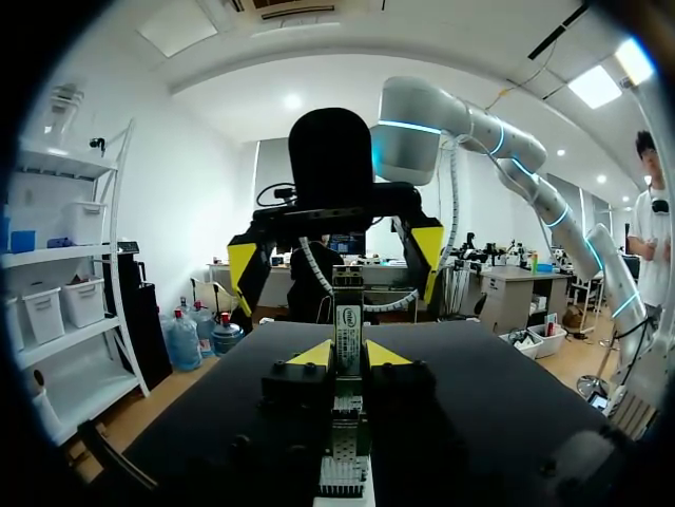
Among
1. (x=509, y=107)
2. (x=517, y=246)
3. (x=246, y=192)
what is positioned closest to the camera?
(x=509, y=107)

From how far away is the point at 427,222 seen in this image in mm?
126

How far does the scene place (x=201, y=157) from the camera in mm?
2063

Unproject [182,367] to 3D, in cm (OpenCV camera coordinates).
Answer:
(-131.1, 86.3, 123.9)

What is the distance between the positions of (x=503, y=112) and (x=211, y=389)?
2981 millimetres

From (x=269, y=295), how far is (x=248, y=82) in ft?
9.00

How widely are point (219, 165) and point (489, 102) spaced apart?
337.2 centimetres

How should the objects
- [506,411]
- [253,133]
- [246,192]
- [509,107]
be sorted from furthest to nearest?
1. [246,192]
2. [253,133]
3. [509,107]
4. [506,411]

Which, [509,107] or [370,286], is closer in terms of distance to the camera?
[509,107]

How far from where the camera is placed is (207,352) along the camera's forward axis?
1.49m

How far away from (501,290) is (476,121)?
1.78 m

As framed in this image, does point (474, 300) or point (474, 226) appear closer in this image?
point (474, 300)

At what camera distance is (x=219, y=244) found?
8.659 ft

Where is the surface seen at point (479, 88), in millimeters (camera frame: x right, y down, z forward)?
(1243, -1611, 1356)

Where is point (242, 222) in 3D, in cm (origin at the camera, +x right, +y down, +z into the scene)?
(-159.1, -53.8, 303.2)

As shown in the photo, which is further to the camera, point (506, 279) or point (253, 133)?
point (253, 133)

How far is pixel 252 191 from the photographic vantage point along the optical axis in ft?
9.83

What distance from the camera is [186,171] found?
5.993 ft

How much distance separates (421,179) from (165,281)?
2334 mm

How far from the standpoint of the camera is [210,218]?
2.40 m

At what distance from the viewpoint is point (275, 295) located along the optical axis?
10.034ft

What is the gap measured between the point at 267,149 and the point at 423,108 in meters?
3.36

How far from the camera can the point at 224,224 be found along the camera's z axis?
2735 mm
